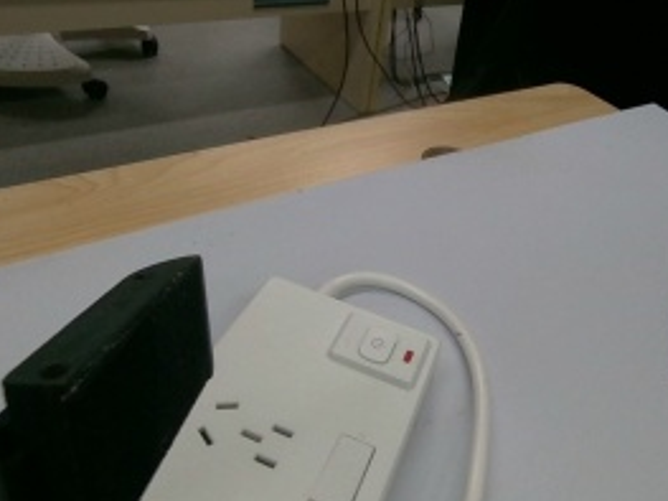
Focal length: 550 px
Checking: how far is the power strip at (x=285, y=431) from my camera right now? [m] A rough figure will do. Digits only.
0.20
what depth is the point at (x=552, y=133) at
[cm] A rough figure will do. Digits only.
45
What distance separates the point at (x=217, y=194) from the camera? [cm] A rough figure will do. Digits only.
38
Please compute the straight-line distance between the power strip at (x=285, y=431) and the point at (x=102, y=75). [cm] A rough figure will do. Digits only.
183
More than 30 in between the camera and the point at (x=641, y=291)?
nope
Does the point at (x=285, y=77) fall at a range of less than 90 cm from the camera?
nope
